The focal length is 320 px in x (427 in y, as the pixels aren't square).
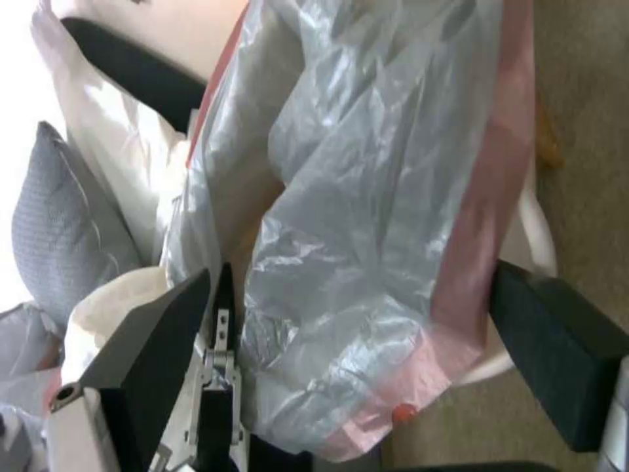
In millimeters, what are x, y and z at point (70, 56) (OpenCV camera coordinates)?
(-499, -276, 640)

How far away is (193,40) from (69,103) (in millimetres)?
268

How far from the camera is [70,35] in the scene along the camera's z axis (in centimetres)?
63.7

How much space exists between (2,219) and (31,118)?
0.172 meters

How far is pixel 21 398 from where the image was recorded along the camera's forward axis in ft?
1.367

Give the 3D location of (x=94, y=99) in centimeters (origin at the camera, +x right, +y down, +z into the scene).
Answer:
(-45.9, -21.5, 65.3)

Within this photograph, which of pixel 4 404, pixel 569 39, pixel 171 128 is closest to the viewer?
pixel 4 404

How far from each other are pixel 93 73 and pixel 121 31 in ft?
0.309

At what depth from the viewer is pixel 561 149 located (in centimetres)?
50.6

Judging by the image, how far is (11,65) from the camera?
61.1cm

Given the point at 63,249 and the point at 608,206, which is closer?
the point at 608,206

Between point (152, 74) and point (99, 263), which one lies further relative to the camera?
point (152, 74)

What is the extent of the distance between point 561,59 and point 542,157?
0.488 feet

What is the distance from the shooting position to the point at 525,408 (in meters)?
0.490

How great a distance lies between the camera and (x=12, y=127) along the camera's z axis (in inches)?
24.44

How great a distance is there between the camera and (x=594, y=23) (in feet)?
1.641

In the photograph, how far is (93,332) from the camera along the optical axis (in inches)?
14.10

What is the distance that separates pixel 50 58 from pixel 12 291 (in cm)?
37.6

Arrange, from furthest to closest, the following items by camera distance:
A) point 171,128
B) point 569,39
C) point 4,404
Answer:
point 171,128 → point 569,39 → point 4,404

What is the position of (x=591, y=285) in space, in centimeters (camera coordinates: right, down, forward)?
(39.5, 5.2, 44.5)

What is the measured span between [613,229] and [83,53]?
97.8 centimetres

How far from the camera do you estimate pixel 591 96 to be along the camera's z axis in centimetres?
48.3

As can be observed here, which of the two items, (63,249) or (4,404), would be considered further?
(63,249)
